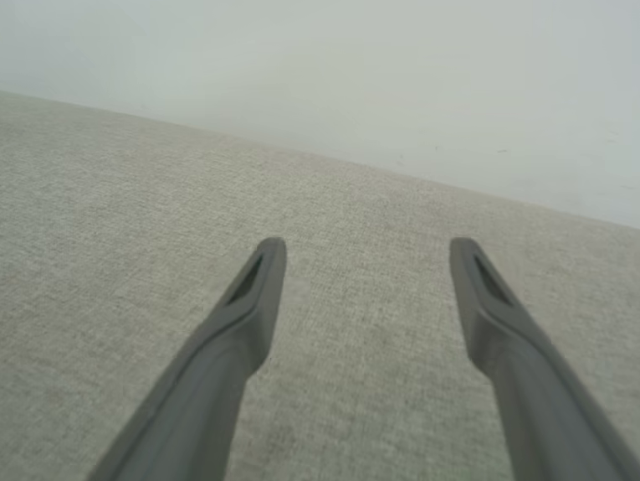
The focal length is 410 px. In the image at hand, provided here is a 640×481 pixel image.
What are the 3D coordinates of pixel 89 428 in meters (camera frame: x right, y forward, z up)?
(-0.061, 0.114, -0.050)

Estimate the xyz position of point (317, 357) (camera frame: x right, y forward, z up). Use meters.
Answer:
(-0.001, 0.138, -0.039)

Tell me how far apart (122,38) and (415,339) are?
560 mm

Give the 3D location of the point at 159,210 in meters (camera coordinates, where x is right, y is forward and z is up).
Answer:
(-0.079, 0.209, 0.015)

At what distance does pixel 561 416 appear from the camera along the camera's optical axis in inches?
2.29

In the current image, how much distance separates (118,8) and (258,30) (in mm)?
193

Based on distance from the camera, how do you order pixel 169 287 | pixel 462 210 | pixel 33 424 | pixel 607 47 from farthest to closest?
pixel 607 47 > pixel 462 210 > pixel 169 287 > pixel 33 424

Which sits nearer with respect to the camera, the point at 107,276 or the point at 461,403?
the point at 461,403

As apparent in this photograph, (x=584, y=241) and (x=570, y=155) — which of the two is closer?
(x=584, y=241)

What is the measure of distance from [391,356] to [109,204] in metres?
0.16

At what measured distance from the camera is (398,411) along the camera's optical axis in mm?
123

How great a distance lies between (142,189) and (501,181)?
36.9 centimetres

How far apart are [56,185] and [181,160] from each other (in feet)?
0.23

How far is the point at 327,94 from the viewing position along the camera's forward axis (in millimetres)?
463

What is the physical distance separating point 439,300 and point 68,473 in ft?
0.43

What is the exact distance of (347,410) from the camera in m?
0.12

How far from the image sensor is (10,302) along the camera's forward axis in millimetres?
151

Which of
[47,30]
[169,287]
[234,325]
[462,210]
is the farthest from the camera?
[47,30]

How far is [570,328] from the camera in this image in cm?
15.7

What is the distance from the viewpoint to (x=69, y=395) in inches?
4.79

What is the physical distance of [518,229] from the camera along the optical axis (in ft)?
0.76

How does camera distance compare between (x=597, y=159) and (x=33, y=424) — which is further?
(x=597, y=159)

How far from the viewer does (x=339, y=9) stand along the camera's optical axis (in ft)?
1.36
